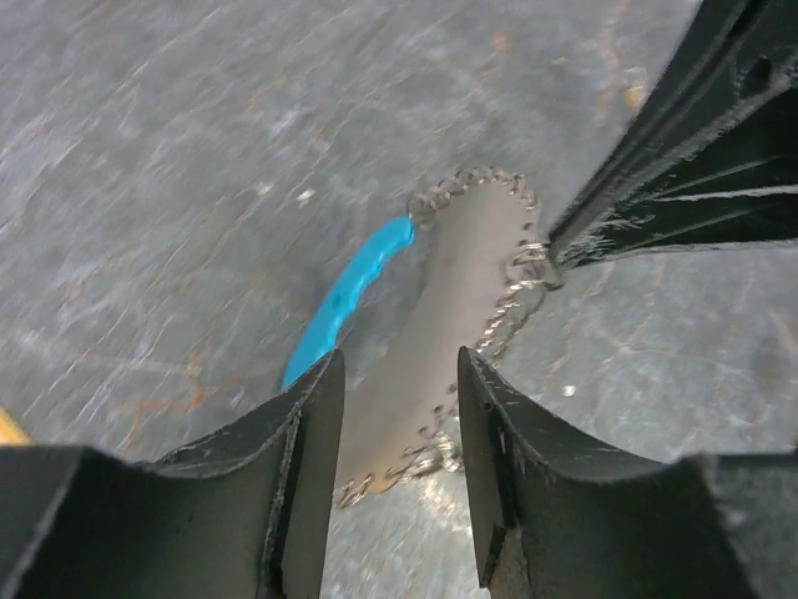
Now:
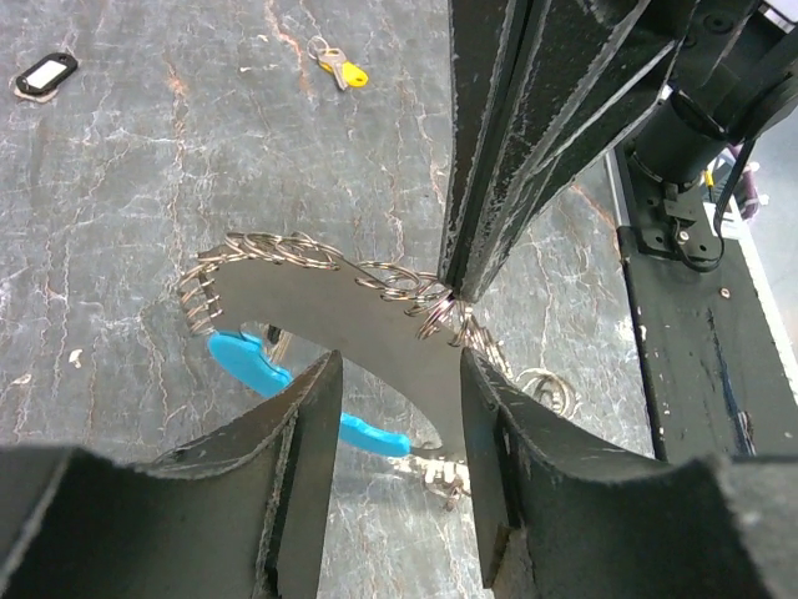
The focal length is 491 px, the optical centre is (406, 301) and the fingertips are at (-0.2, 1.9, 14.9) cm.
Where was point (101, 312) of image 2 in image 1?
[343, 175]
